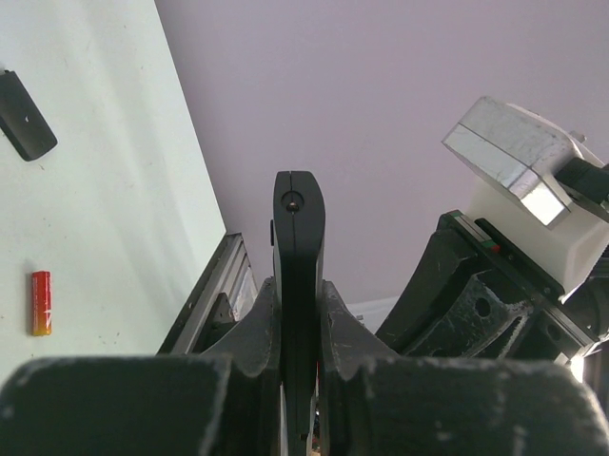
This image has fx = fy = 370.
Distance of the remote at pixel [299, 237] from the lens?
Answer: 9.3 centimeters
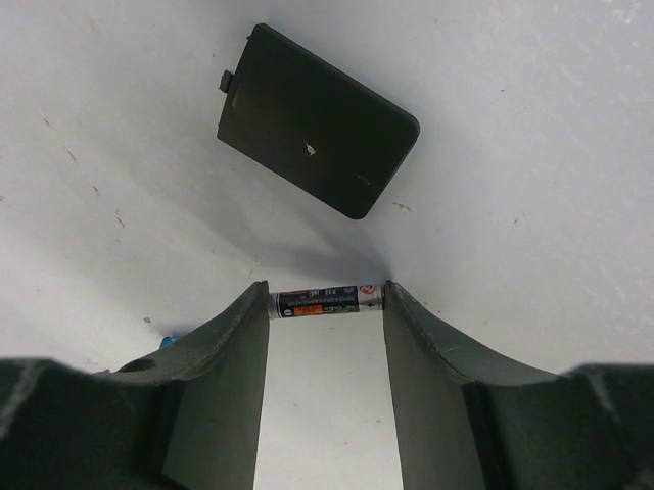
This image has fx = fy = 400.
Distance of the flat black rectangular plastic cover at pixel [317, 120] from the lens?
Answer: 11.9 centimeters
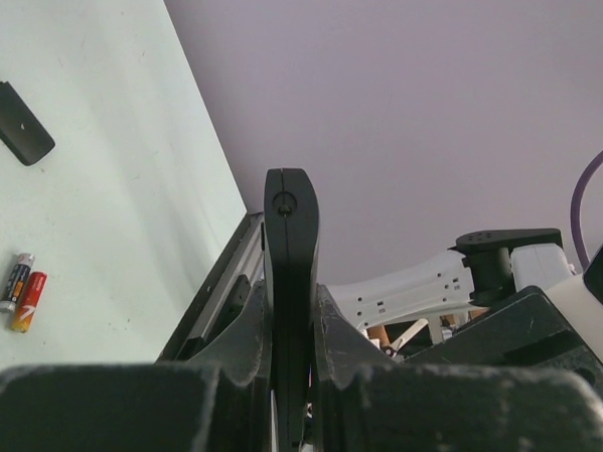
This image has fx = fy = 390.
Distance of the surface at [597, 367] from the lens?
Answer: 16.0 centimeters
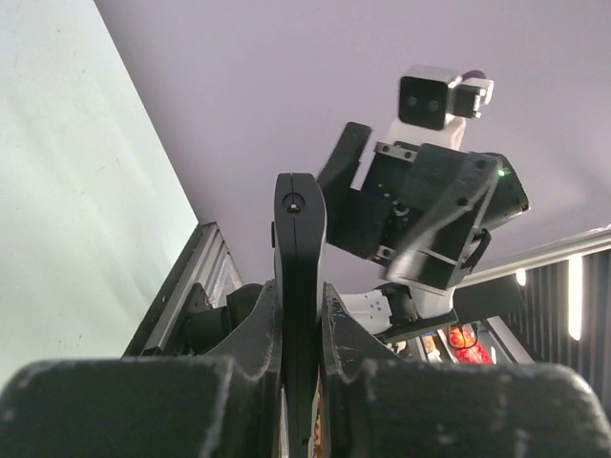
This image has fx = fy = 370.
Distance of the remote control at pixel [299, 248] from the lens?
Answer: 9.4 centimeters
